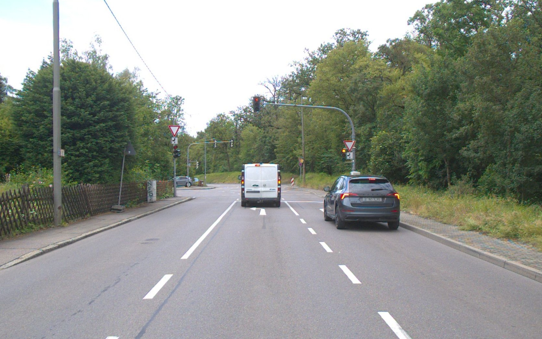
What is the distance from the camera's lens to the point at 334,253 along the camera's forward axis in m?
10.5

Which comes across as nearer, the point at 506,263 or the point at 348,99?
the point at 506,263

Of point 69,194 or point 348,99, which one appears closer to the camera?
point 69,194

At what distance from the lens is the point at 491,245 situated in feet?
35.6

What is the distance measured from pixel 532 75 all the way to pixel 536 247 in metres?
21.5

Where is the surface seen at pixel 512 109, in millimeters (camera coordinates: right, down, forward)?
(9826, -2330, 21403)

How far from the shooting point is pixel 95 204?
18323 mm

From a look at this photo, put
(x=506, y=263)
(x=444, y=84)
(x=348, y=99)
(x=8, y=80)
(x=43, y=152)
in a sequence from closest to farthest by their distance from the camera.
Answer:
(x=506, y=263)
(x=43, y=152)
(x=444, y=84)
(x=348, y=99)
(x=8, y=80)

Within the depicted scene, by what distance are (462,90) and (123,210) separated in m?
19.3

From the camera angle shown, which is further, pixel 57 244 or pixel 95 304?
pixel 57 244

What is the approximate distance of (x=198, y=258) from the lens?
9601 mm

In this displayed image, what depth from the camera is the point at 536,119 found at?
2111 centimetres

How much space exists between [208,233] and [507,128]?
561 inches

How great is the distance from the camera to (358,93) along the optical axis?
4335 centimetres

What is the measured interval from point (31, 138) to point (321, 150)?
4548cm

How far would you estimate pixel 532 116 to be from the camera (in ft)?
69.2

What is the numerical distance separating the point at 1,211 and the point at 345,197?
8.31 metres

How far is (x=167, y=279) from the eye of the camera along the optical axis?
7698 mm

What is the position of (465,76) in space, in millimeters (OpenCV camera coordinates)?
(9144, -4159, 24741)

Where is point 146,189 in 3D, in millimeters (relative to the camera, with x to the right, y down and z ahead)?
(-5919, 915, 24945)

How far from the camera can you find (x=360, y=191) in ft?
45.2

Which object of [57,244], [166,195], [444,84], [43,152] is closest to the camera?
[57,244]

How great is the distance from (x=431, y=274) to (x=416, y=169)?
81.1ft
